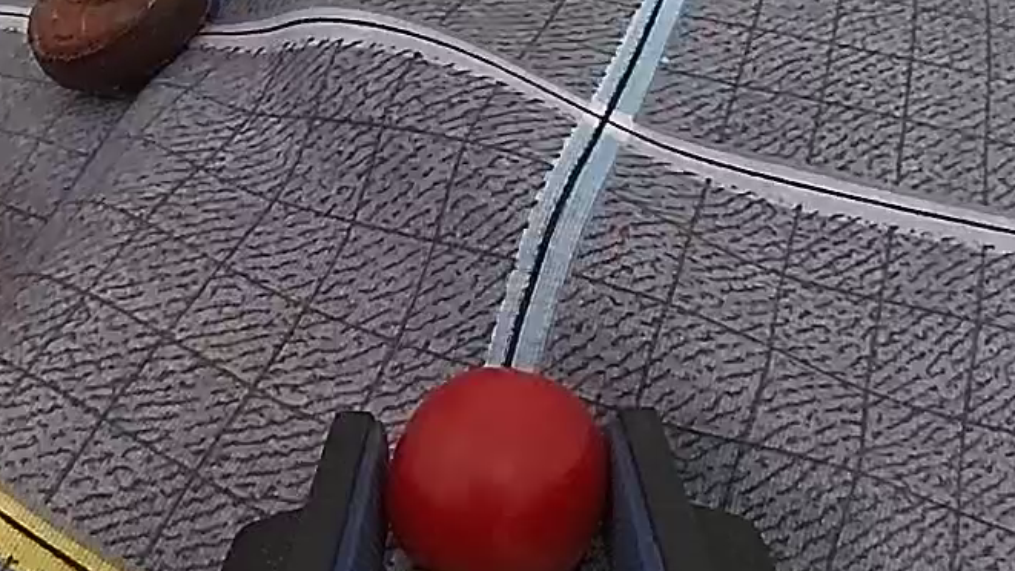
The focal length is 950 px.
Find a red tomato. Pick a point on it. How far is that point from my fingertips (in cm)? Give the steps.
Where the fingertips would meet: pixel (494, 460), depth ≈ 12.9 cm
Red tomato: pixel (493, 473), depth ≈ 10.5 cm
Ahead = object depth - fingertip depth = 10.5 - 12.9 = -2.4 cm
Right of the fingertips ≈ 0.0 cm
Down from the fingertips ≈ -0.5 cm
Total distance = √(ahead² + right² + down²) = √((-2.4)² + 0.0² + (-0.5)²) = 2.5 cm
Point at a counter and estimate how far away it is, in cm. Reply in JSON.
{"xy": [954, 111], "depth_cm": 16.2}
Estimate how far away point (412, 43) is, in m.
0.172
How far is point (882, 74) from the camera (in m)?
0.170
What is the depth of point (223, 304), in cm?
15.0
